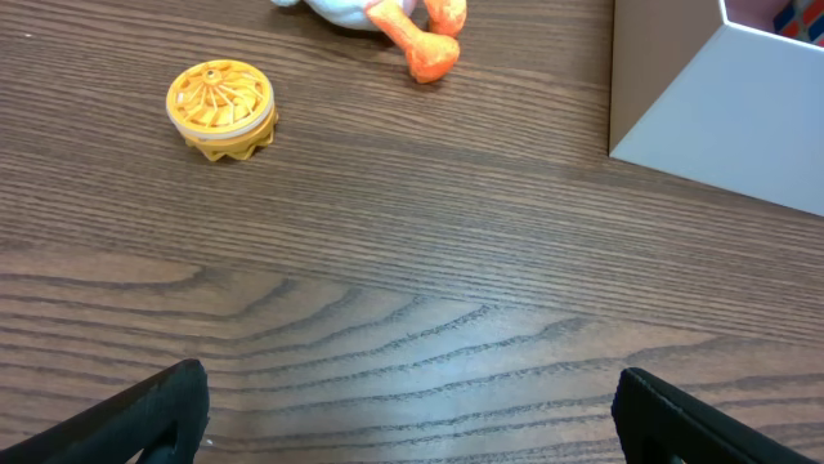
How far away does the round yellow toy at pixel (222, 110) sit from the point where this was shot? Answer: About 20.2 cm
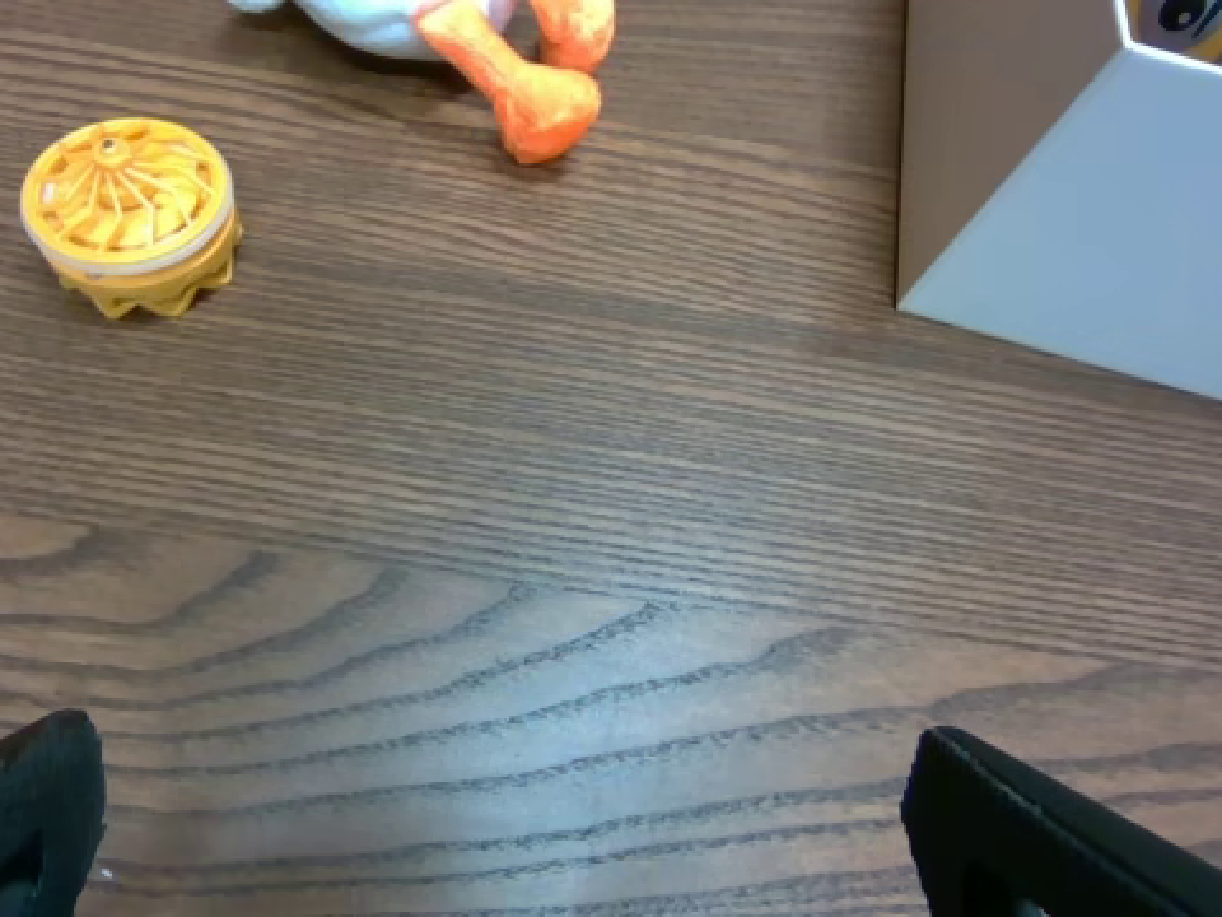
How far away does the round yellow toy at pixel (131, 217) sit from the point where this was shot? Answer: About 20.2 cm
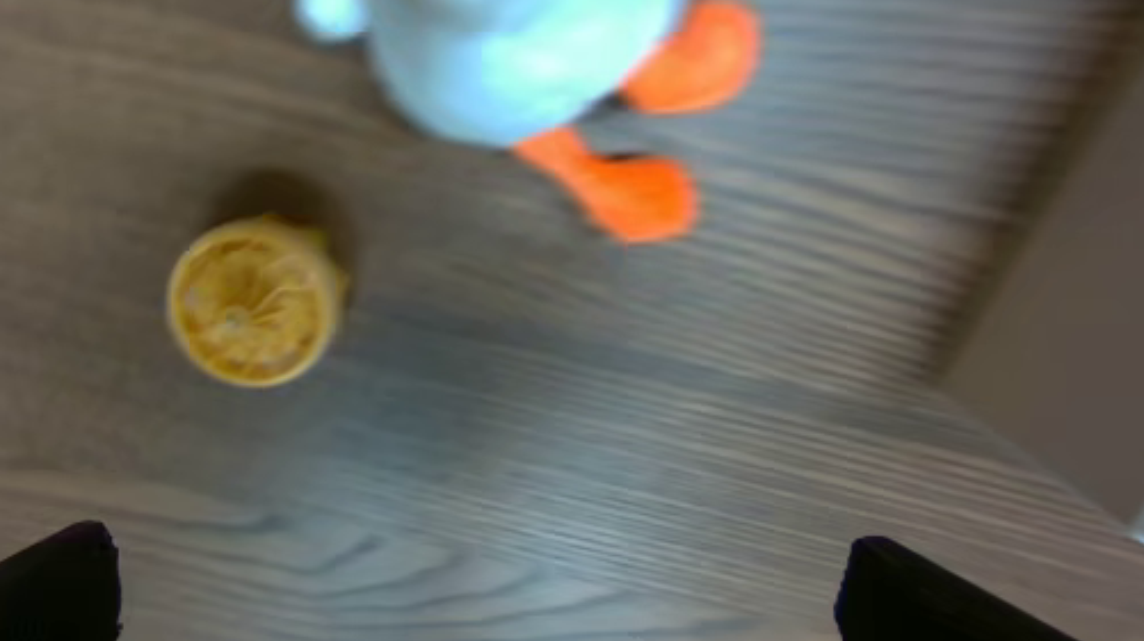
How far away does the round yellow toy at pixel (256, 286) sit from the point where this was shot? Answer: About 22.4 cm
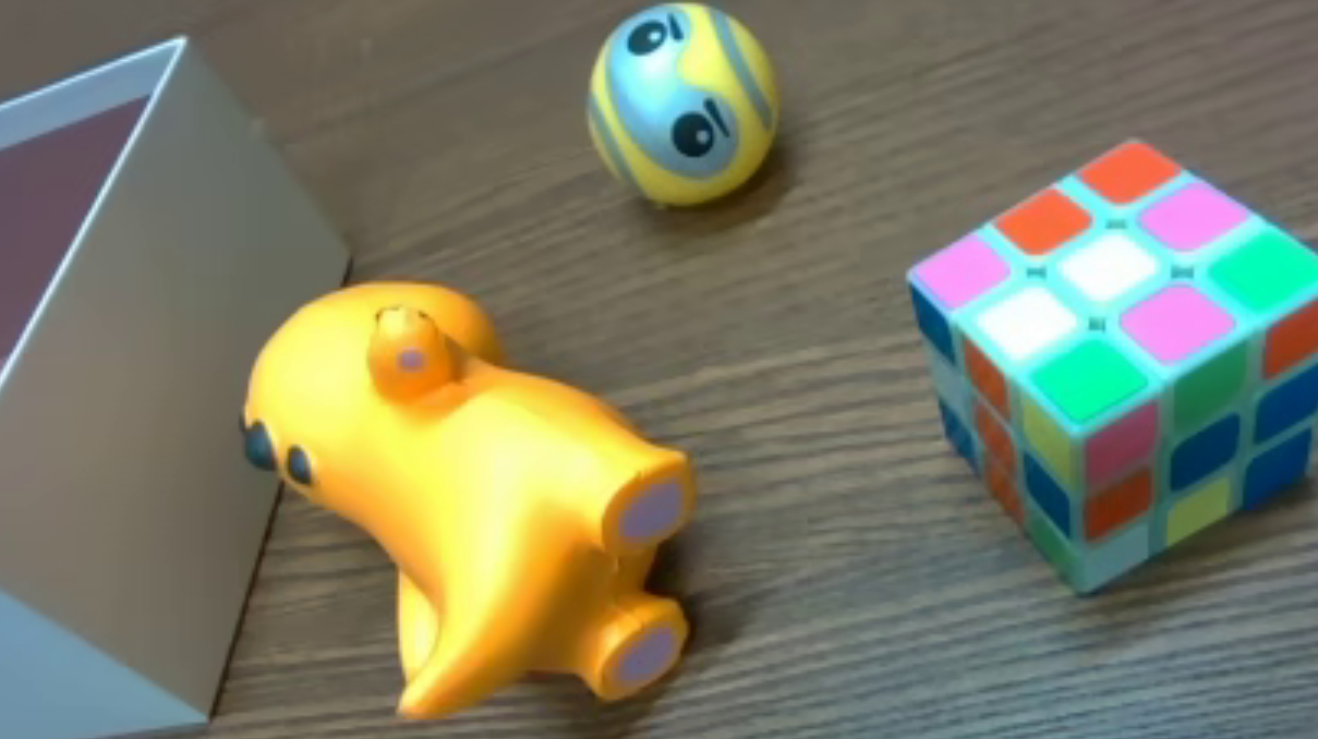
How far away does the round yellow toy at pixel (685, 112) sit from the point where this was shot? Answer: About 30.0 cm
